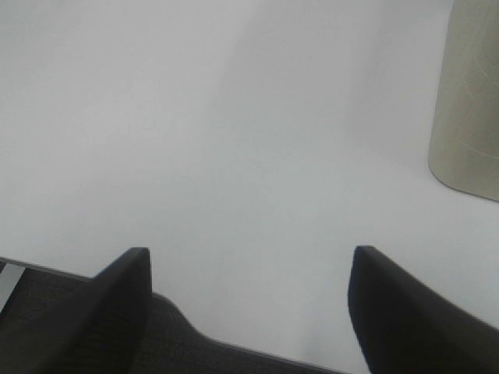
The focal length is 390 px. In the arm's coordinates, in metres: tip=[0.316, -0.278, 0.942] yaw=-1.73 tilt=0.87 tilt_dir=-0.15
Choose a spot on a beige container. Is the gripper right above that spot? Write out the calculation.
Beige container: pixel (468, 101)
Where the gripper would land: (246, 344)
Error right in the picture ≈ 0.168 m
Error up in the picture ≈ 0.158 m
Picture right, in the arm's axes = (cos(yaw), sin(yaw)) = (cos(-1.73), sin(-1.73)) = (-0.159, -0.987)
Picture up, in the arm's axes = (-sin(yaw), cos(yaw)) = (0.987, -0.159)
Move = error right × picture right + error up × picture up = 0.168 × (-0.159, -0.987) + 0.158 × (0.987, -0.159) = (0.129, -0.191) m
Goal = tip + move = (0.316, -0.278) + (0.129, -0.191) = (0.445, -0.469) m
Distance to move = √(0.129² + (-0.191)²) = 0.230 m
Lined up (within 0.02 m)? 0.230 ≥ 0.02, so no
